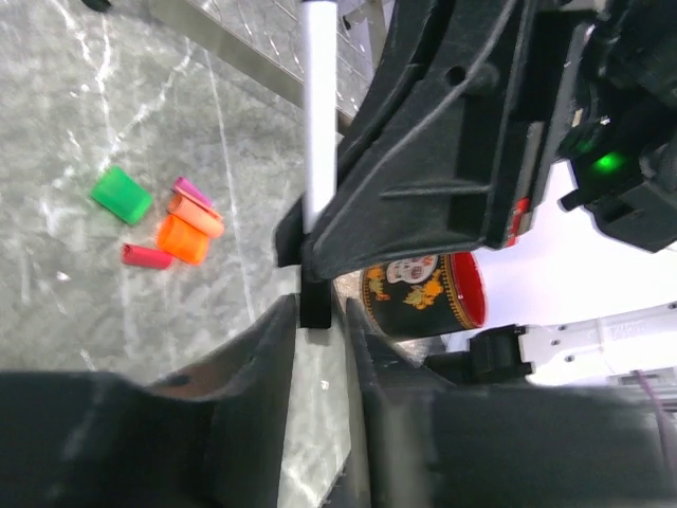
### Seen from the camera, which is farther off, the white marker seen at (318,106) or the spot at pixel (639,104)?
The spot at pixel (639,104).

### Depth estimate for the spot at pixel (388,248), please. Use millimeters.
~149mm.

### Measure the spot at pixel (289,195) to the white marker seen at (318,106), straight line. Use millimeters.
~317mm.

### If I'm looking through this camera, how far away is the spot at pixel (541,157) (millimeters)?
~156mm.

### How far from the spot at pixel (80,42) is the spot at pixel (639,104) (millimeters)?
~341mm.

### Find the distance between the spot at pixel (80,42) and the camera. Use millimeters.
~276mm.

